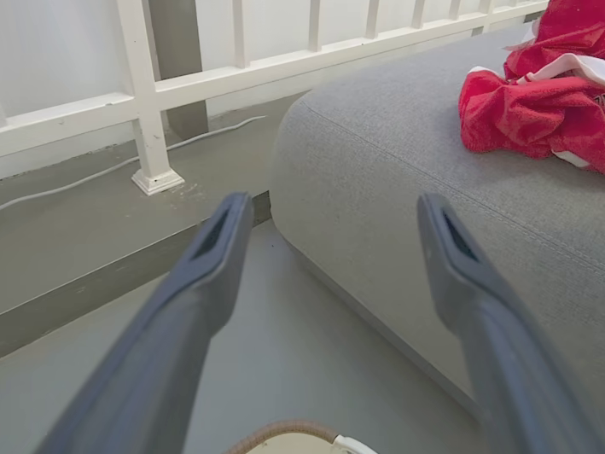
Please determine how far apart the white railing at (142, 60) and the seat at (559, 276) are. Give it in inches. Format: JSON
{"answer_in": 24.6}
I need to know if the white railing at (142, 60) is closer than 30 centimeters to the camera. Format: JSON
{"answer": false}
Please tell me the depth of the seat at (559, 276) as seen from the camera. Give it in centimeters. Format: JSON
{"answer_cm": 34.7}
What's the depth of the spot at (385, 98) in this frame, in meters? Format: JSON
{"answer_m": 0.502}
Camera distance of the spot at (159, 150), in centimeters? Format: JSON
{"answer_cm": 74.2}
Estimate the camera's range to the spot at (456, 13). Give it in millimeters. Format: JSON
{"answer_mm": 1221}
